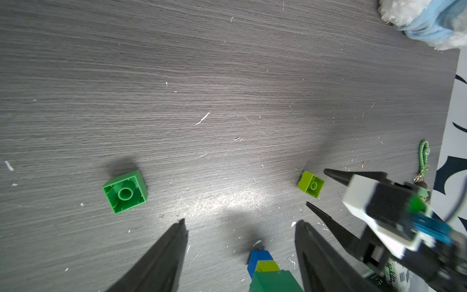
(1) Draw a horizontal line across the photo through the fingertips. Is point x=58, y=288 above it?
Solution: no
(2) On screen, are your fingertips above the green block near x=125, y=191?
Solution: no
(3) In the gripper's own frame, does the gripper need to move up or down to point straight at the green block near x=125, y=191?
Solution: down
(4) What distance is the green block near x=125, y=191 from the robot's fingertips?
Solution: around 149 mm
